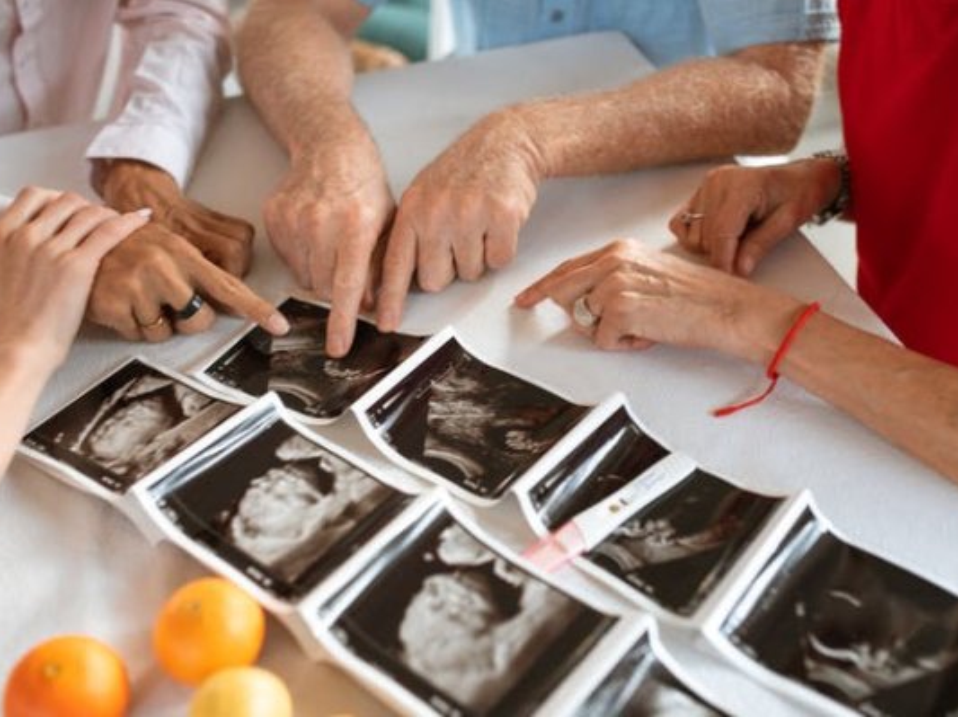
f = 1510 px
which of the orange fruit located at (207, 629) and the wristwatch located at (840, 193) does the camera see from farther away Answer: the wristwatch
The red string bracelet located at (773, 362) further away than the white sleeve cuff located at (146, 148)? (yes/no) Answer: no
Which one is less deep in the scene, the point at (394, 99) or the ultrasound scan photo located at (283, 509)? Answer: the ultrasound scan photo located at (283, 509)
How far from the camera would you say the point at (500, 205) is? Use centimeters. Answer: approx. 95.2 cm
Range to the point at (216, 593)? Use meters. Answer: approx. 0.729 m
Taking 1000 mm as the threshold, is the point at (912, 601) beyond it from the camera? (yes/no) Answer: no
